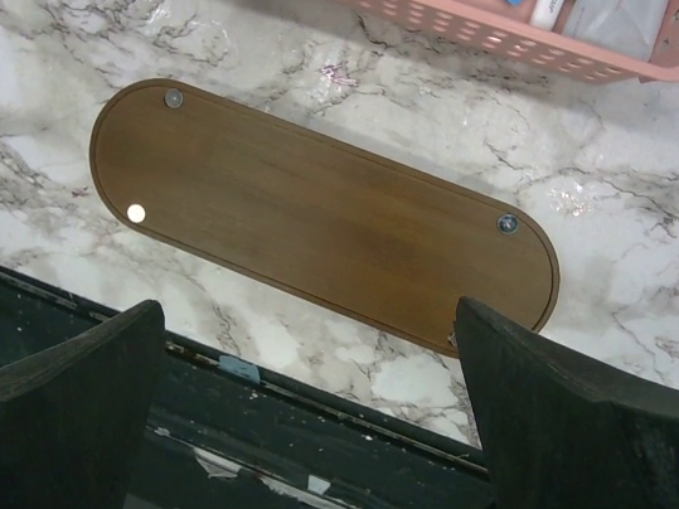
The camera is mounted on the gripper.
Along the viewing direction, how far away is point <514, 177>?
12.3 in.
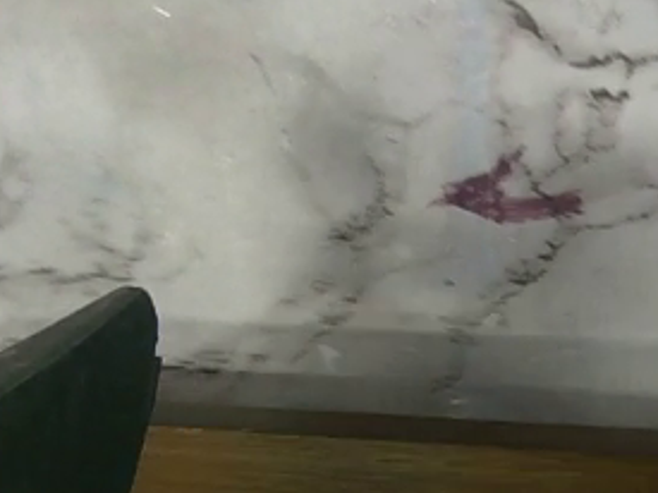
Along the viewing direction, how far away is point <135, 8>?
7.4 in.
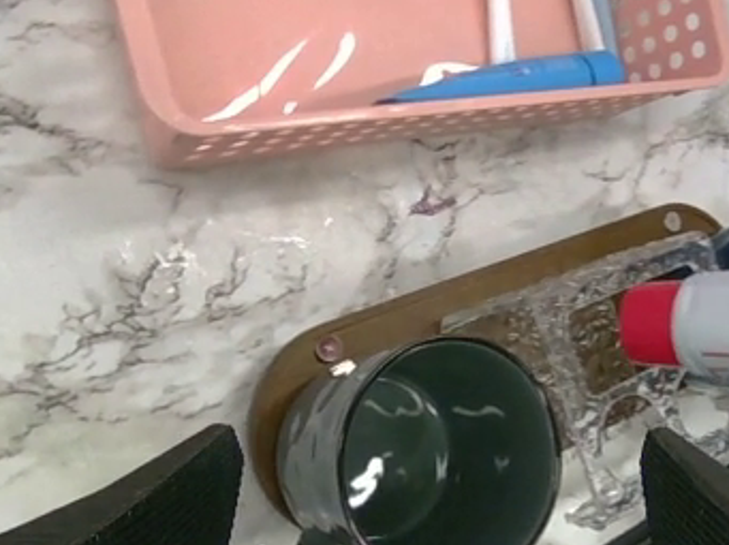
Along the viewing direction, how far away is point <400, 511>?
14.3 in.
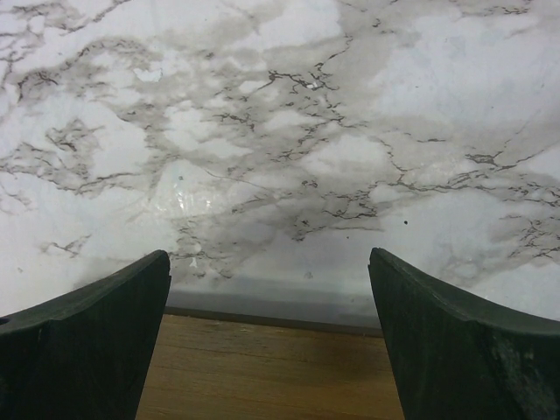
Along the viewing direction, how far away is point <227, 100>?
7.3 in.
